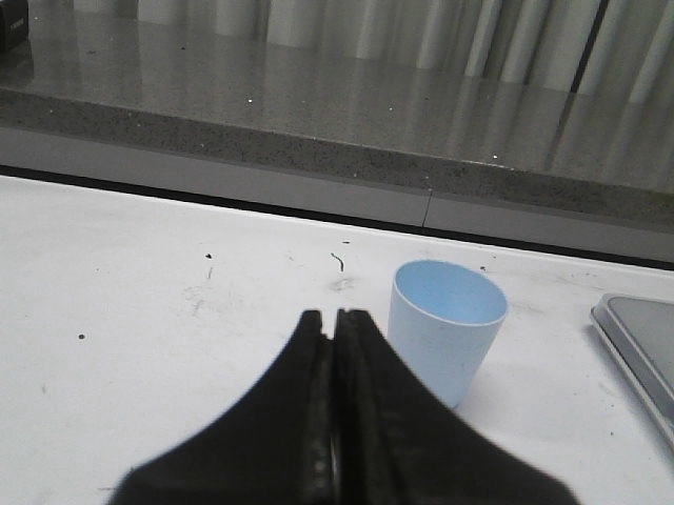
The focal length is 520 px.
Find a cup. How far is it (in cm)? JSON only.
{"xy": [447, 328], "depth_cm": 30.6}
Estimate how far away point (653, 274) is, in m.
0.59
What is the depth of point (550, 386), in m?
0.39
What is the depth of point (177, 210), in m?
0.56
